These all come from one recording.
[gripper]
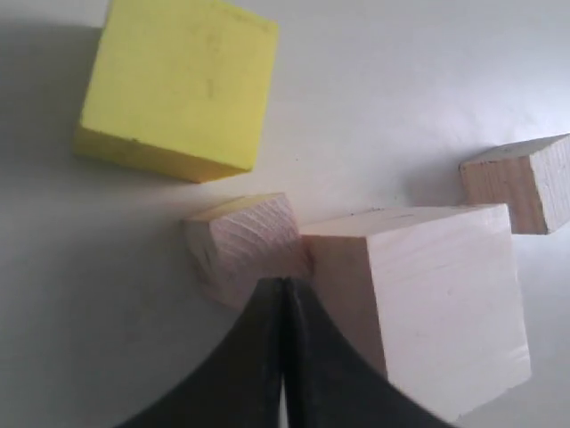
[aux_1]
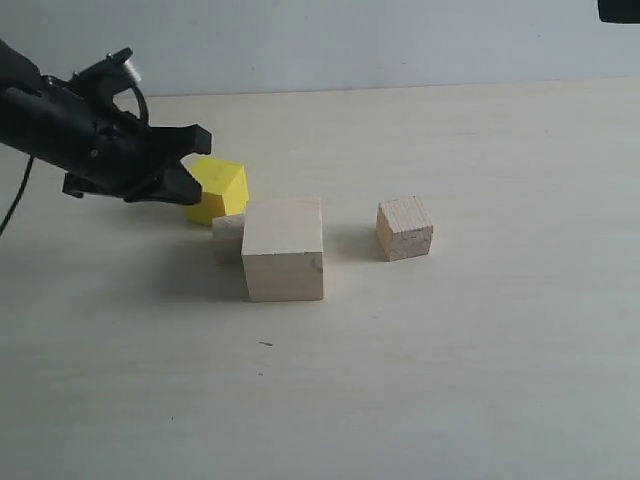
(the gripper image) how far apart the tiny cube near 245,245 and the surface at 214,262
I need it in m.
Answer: 0.014 m
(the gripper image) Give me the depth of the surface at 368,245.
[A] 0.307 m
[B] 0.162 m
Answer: B
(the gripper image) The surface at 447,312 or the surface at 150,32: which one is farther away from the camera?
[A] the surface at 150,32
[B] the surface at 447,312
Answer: B
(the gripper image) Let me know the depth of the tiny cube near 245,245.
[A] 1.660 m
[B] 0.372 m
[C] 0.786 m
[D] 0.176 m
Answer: D
